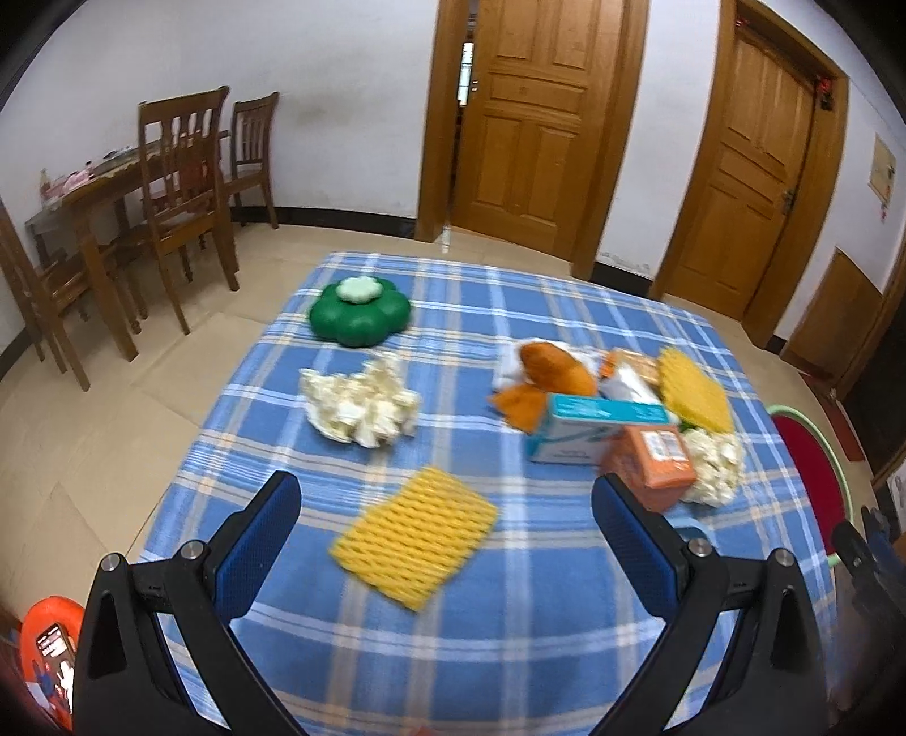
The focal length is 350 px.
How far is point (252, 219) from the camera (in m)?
1.989
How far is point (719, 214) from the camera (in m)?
1.400
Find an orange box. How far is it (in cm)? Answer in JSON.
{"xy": [649, 458], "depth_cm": 17.4}
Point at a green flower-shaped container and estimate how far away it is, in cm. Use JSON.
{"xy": [357, 325], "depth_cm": 28.3}
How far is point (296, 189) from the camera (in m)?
1.817
